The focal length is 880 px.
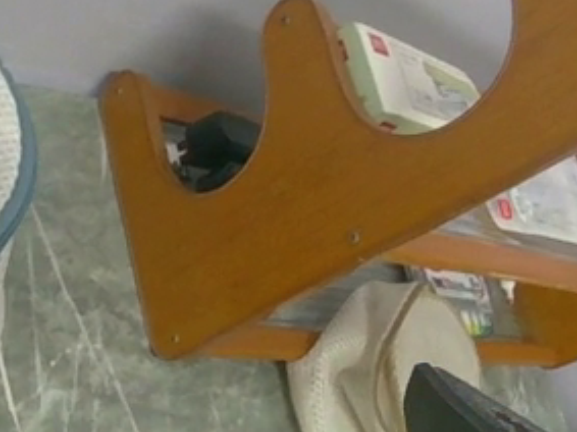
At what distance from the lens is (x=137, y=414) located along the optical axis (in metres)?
0.475

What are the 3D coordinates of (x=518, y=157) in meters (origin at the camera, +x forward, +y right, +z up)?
(0.372, 0.093, 0.023)

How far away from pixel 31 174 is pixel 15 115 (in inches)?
1.10

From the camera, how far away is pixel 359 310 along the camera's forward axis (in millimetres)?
611

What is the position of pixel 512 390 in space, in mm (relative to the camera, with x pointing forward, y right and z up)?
(807, 200, -158)

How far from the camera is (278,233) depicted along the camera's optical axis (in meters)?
0.452

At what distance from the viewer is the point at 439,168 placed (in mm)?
395

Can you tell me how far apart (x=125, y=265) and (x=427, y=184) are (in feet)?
0.673

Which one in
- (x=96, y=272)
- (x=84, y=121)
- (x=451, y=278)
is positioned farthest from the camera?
(x=451, y=278)

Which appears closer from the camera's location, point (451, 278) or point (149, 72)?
point (149, 72)

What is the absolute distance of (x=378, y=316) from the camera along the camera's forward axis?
0.610 metres

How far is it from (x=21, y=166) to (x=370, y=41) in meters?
0.215

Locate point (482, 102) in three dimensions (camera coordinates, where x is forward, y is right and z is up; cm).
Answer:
(38.5, 8.0, 4.7)

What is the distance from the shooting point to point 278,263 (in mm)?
450

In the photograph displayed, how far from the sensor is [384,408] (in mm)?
575

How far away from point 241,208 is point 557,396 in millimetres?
521

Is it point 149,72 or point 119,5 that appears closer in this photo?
point 119,5

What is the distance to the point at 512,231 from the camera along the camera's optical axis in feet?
1.824

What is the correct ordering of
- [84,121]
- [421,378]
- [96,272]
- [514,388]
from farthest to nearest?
[514,388], [84,121], [96,272], [421,378]

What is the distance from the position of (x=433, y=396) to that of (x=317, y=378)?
1.429 ft

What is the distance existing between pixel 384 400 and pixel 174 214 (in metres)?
0.189

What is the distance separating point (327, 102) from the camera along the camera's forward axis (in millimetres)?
441
